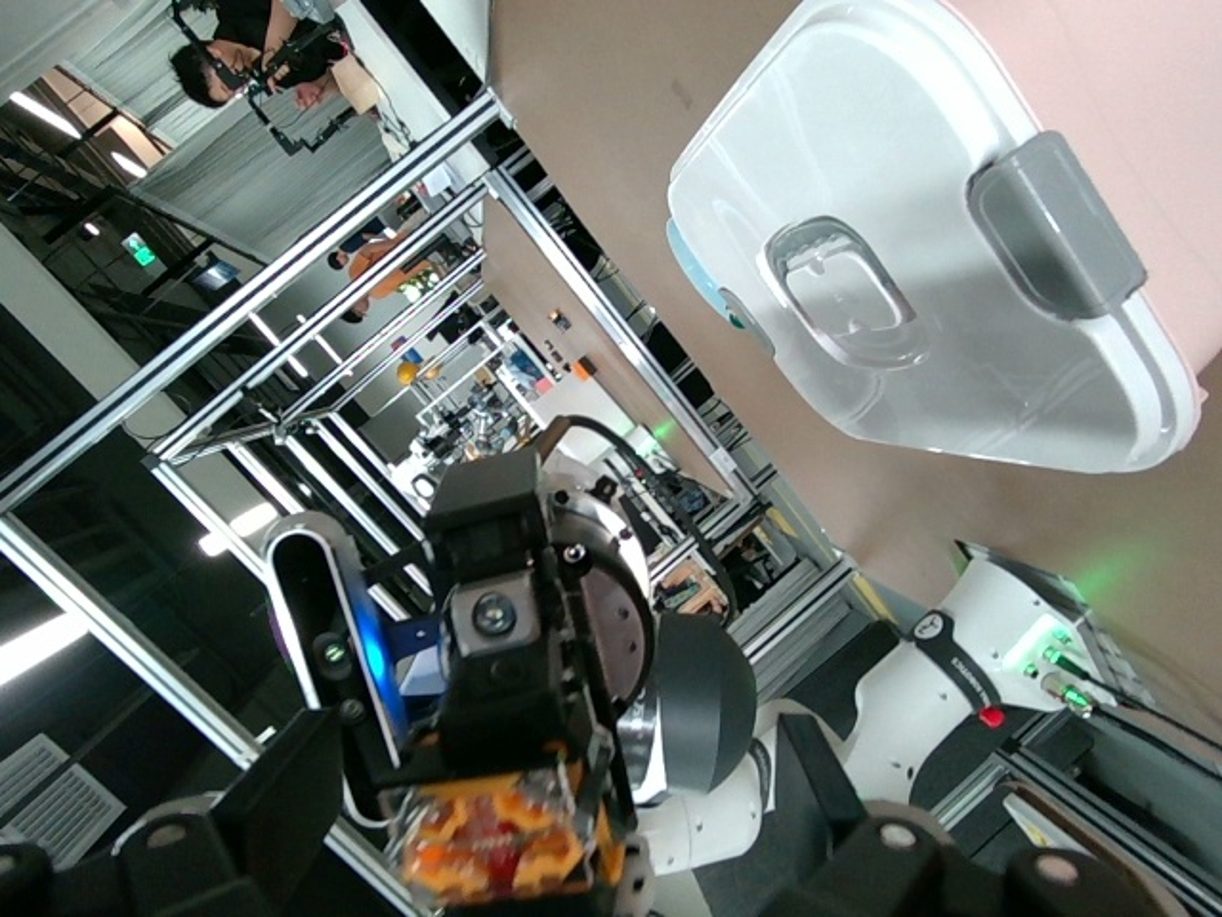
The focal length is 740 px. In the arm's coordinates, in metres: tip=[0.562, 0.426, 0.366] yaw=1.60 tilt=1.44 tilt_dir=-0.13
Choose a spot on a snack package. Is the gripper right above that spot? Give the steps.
Snack package: at (508, 841)
Where the gripper would land: right of the image
Error right in the image ~ 0.014 m (as if seen from straight overhead; perspective puts the point's pixel left of the landing spot)
Error up in the image ~ -0.016 m
Image right, in the arm's axes = (cos(yaw), sin(yaw)) = (cos(1.60), sin(1.60)) = (-0.029, 1.000)
Image up, in the arm's axes = (-sin(yaw), cos(yaw)) = (-1.000, -0.029)
Move = error right * image right + error up * image up = 0.014 * (-0.029, 1.000) + (-0.016) * (-1.000, -0.029) = (0.016, 0.014) m
Goal = tip + move = (0.562, 0.426) + (0.016, 0.014) = (0.578, 0.440) m
Length of the move = sqrt(0.016**2 + 0.014**2) = 0.021 m
Lined up (within 0.02 m)? 0.021 >= 0.02, so no
